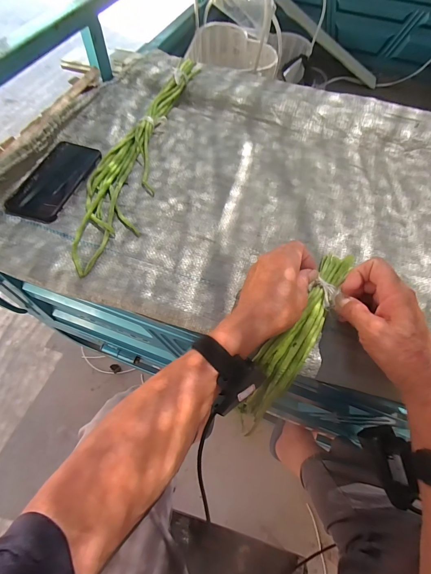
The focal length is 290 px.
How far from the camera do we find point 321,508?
467 mm

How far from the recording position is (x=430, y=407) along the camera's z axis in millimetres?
268

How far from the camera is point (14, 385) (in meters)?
1.138

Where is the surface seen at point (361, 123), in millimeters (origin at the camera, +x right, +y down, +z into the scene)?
(294, -330, 592)

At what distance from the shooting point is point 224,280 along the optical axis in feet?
1.338

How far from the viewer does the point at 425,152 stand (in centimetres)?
57.7

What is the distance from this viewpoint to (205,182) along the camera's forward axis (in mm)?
514

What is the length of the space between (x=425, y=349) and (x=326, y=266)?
163 mm

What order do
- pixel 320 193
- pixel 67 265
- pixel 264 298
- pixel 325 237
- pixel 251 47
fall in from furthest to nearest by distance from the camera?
pixel 251 47 → pixel 320 193 → pixel 325 237 → pixel 67 265 → pixel 264 298

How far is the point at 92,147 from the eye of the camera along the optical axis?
0.538 metres

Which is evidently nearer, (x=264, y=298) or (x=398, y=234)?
(x=264, y=298)

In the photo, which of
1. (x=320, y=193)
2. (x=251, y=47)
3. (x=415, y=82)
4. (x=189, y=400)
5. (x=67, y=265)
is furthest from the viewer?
(x=415, y=82)

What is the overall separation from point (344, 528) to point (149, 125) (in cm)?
71.4

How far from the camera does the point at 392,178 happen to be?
0.539 m

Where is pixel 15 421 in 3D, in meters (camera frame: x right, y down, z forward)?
(-0.735, 0.494, 1.078)

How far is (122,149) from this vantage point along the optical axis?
0.527 m

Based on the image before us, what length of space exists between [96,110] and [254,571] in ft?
3.202

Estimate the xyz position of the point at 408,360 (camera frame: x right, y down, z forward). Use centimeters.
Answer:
(18.4, 7.0, 27.9)

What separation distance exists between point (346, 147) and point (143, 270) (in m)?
0.478

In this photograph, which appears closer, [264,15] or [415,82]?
[264,15]

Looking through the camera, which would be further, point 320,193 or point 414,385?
point 320,193

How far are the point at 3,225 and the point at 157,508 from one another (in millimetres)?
437

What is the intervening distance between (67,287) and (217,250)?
21.3 cm
